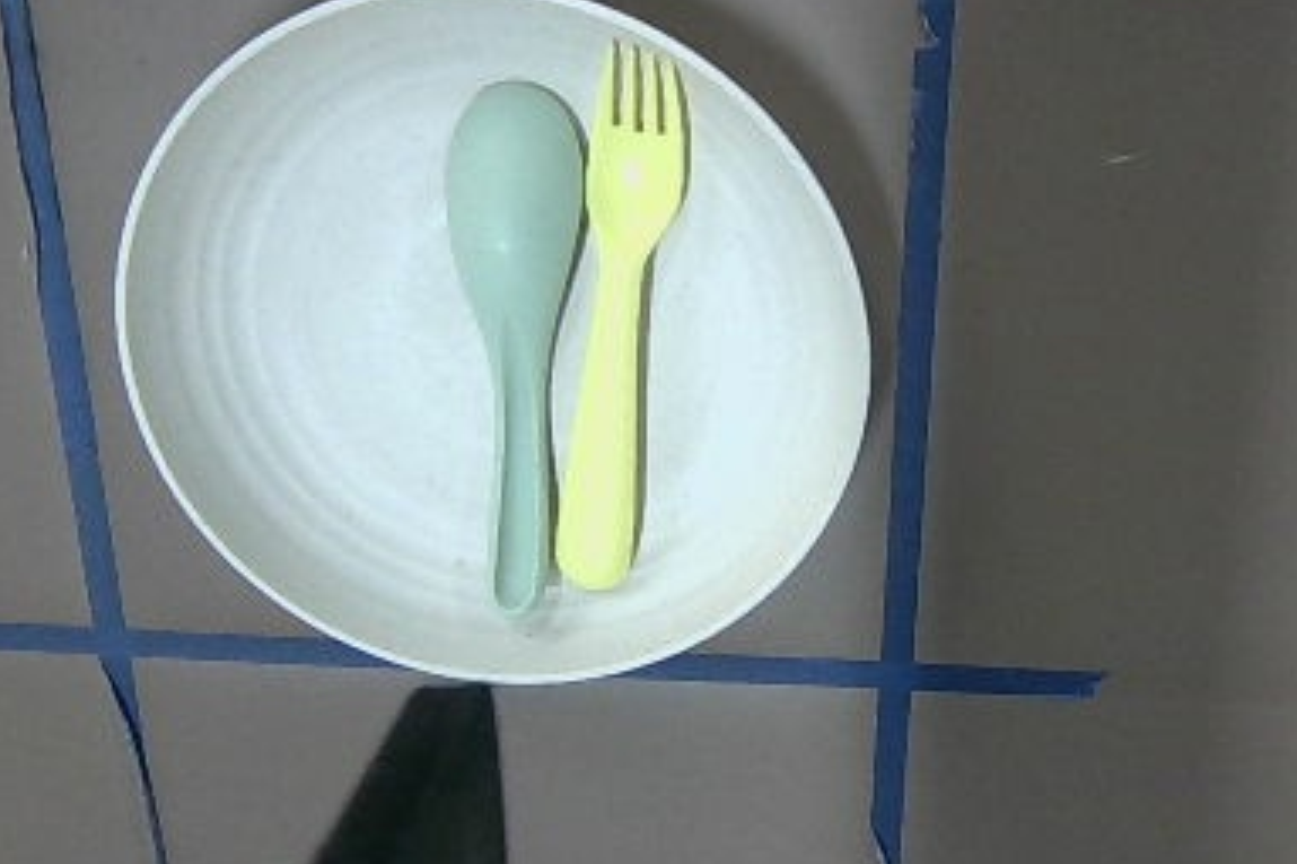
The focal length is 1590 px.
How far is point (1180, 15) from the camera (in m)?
0.406
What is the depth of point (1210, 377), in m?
0.442
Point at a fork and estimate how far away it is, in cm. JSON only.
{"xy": [638, 133], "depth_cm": 41.1}
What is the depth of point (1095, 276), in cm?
43.3
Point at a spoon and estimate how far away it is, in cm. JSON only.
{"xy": [516, 140], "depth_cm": 41.2}
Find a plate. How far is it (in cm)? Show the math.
Position in the image: (306, 384)
Edges: (120, 332), (865, 332)
Apparent size = 865 - 120 = 745 px
True size ≈ 19.6 cm
Depth = focal length × true size / apparent size = 1590 × 19.6 / 745 = 41.8 cm
